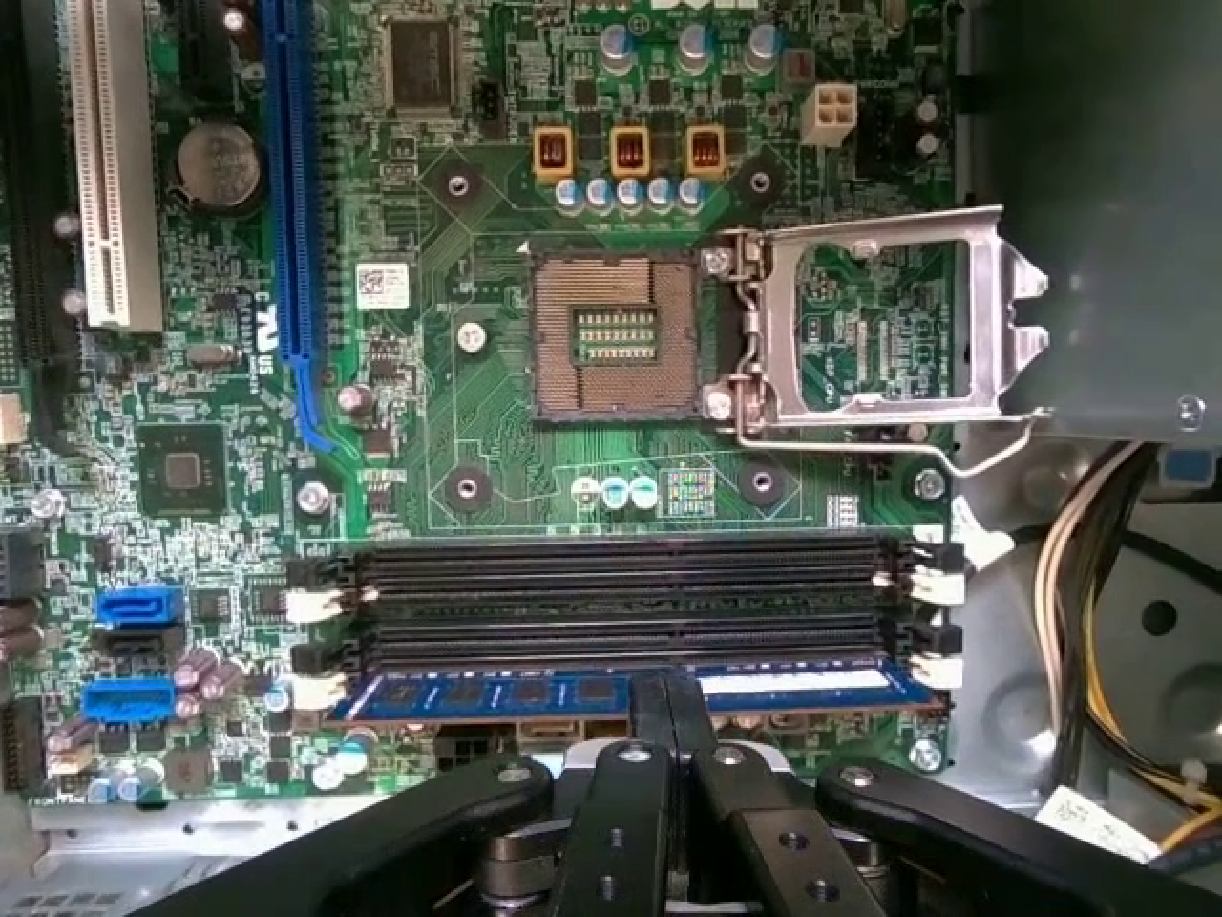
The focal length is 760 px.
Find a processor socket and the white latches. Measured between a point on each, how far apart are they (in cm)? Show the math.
Processor socket: at (615, 339), depth: about 18.9 cm
White latches: at (934, 669), depth: about 18.0 cm
Gap across the image: about 11.1 cm
Depth gap = 18.9 - 18.0 = 0.9 cm
Distance = sqrt(gap across the image^2 + depth gap^2) = sqrt(11.1^2 + 0.9^2) = 11.1 cm
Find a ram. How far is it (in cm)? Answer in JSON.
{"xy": [585, 692], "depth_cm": 18.0}
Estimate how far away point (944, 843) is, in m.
0.093
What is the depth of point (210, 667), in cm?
19.3
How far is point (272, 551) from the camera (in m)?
0.192
